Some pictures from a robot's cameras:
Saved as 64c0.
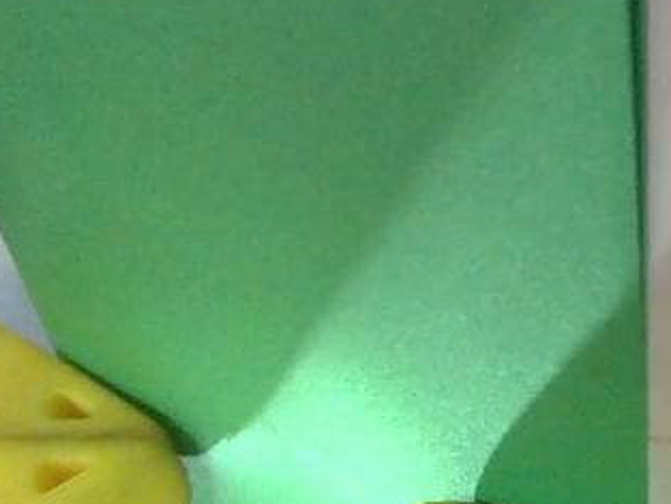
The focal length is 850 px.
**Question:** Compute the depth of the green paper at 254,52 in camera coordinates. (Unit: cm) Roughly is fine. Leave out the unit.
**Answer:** 8

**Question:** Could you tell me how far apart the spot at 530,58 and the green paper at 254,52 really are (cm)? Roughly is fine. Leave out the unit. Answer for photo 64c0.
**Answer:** 3

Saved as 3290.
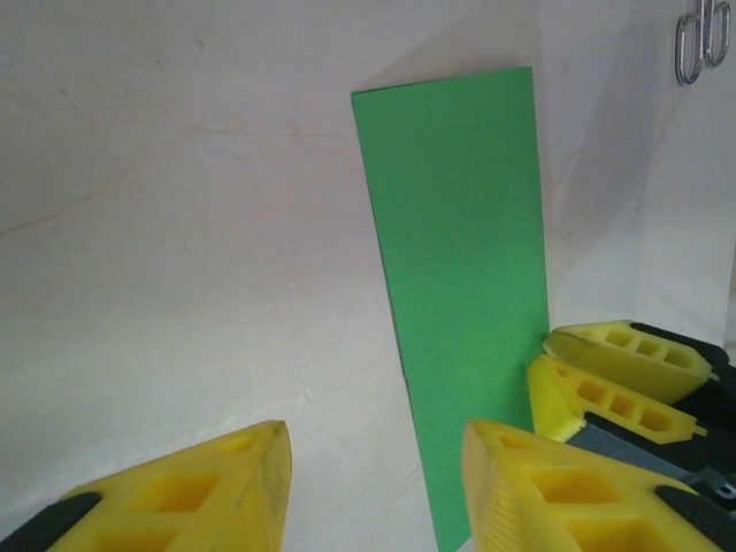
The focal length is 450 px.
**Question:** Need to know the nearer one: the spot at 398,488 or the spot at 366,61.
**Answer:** spot at 366,61

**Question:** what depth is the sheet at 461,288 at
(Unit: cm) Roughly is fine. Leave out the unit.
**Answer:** 18

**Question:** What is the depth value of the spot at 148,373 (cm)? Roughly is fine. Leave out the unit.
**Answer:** 11

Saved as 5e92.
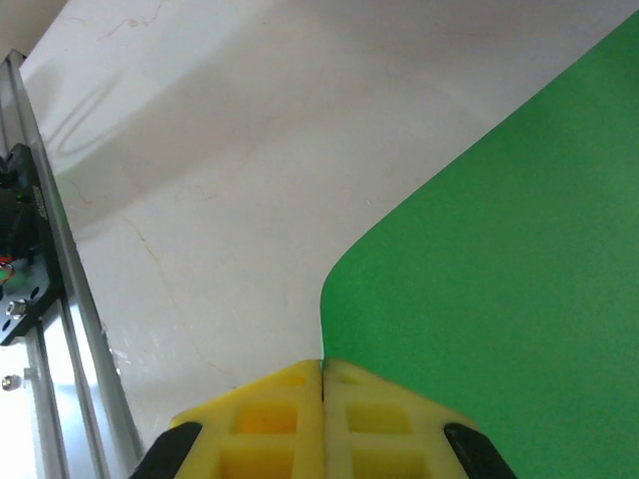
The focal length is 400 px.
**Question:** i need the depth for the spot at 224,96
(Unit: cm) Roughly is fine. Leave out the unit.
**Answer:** 25

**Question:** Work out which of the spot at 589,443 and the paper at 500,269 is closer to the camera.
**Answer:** spot at 589,443

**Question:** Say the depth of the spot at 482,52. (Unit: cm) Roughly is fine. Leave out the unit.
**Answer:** 17

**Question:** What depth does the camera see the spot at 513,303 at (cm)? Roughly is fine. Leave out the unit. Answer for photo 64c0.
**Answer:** 7

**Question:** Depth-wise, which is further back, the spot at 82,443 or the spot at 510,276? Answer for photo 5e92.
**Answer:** spot at 82,443

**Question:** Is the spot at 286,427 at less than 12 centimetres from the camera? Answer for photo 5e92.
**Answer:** Yes.

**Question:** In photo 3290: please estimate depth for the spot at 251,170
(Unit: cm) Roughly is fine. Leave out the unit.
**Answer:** 12

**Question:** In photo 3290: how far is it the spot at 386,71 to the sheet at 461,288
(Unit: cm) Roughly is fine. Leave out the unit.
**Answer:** 9

